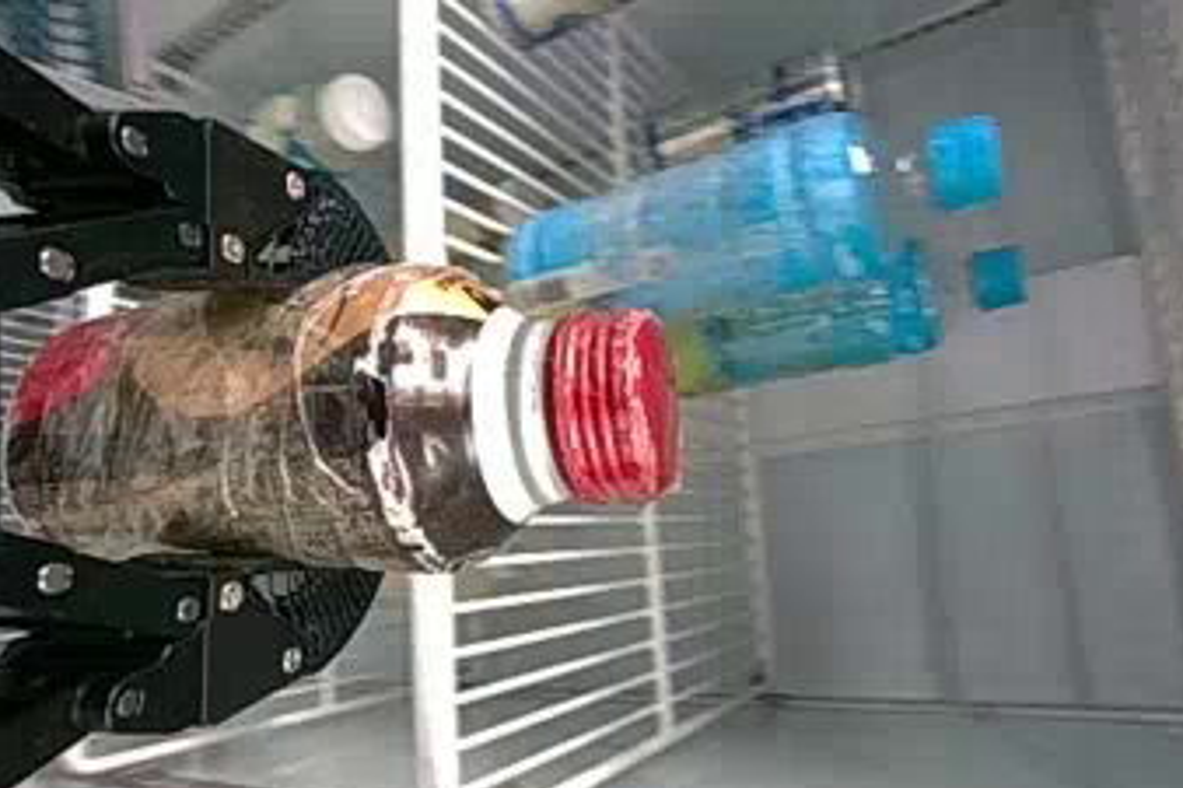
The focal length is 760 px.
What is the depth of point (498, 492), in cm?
14.0
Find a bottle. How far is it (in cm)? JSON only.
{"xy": [348, 425], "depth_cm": 13.0}
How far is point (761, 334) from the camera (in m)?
0.421
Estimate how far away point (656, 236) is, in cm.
30.8
